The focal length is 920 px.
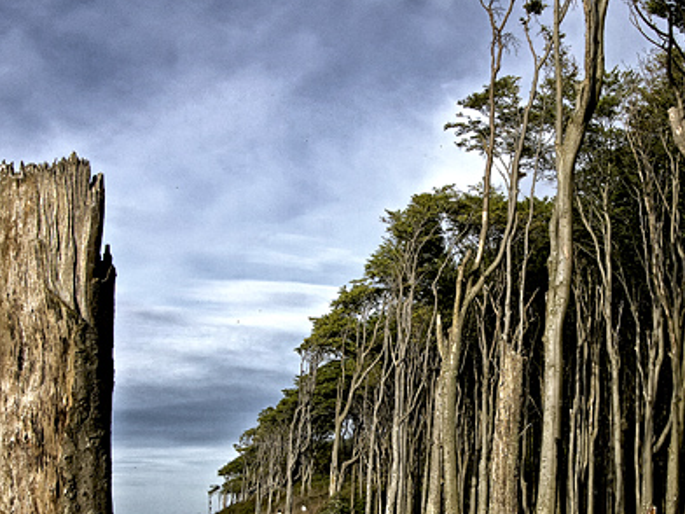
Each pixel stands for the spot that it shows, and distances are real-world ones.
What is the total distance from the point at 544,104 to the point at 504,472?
11.4 m

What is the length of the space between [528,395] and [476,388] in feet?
8.40

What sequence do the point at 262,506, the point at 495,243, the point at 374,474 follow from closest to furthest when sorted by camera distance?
the point at 495,243
the point at 374,474
the point at 262,506

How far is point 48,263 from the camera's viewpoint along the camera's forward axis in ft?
17.1

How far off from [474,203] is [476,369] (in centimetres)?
1170

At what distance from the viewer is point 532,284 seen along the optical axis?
37488 millimetres

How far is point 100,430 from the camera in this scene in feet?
16.9

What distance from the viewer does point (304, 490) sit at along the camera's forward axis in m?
50.1

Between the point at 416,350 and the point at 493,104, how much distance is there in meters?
19.8

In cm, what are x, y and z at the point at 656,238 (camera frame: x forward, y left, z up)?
(2441, -859, 53)

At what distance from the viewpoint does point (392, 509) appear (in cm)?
3808

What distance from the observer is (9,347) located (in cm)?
518

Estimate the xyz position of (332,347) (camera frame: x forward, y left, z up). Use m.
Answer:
(47.84, 0.41, -4.69)

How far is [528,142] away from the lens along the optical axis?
27.4 meters

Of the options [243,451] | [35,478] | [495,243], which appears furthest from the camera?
[243,451]

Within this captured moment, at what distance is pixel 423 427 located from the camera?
48853 millimetres

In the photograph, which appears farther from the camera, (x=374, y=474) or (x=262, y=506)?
(x=262, y=506)

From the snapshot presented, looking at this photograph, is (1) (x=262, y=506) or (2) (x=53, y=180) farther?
(1) (x=262, y=506)

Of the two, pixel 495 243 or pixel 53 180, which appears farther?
pixel 495 243

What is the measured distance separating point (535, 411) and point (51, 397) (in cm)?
4091

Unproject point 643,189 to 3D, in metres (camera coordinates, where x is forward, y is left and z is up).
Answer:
(25.53, -8.59, 1.94)

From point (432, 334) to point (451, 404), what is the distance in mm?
10784

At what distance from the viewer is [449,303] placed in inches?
1673
